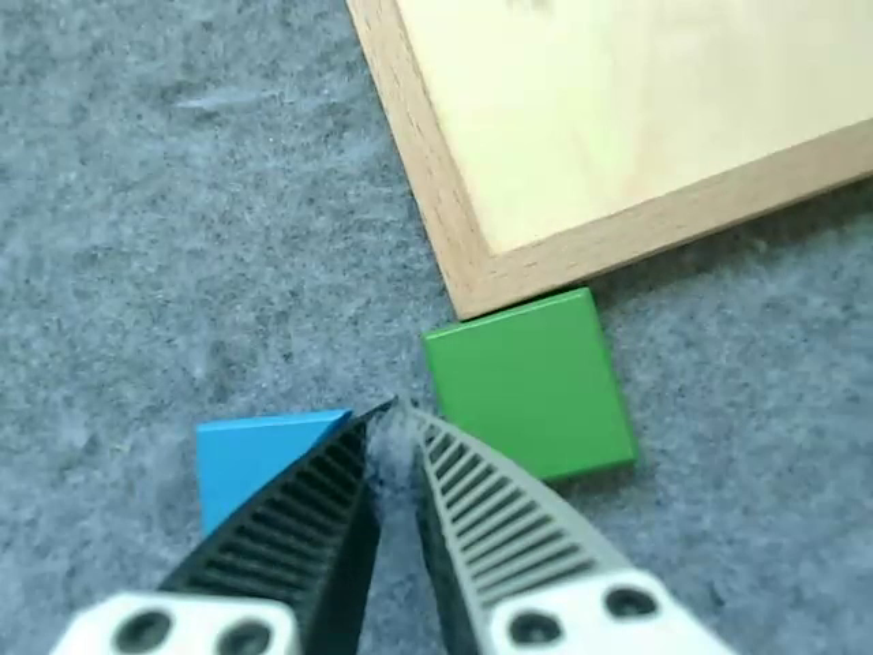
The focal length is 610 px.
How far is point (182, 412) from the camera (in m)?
0.14
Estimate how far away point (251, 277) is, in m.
0.14
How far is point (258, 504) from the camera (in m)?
0.10
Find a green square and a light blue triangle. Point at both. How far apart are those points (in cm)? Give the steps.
Green square: at (532, 386), depth ≈ 12.0 cm
Light blue triangle: at (253, 457), depth ≈ 12.9 cm
Offset in the image plane ≈ 5.9 cm
Depth offset = 12.9 - 12.0 = 0.9 cm
Distance = sqrt(offset in the image plane^2 + depth offset^2) = sqrt(5.9^2 + 0.9^2) = 6.0 cm
